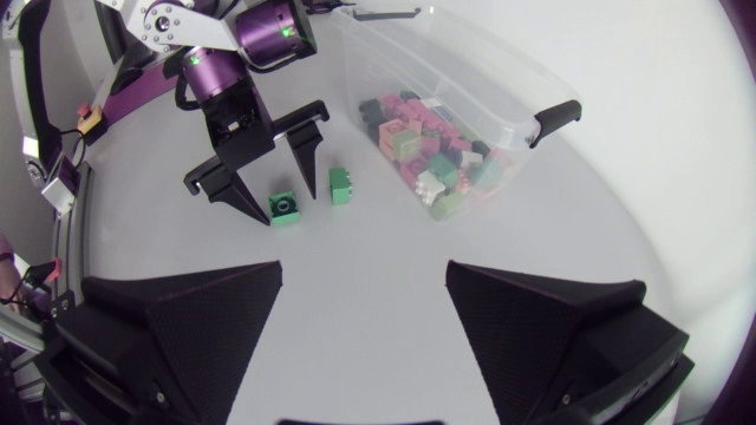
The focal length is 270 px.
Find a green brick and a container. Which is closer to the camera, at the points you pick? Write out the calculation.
Green brick: pixel (337, 172), depth ~ 31.2 cm
Container: pixel (457, 104), depth ~ 17.9 cm
Depths: 17.9 < 31.2
Answer: container
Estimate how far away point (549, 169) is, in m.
0.40
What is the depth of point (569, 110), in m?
0.19
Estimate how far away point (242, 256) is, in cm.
27.5
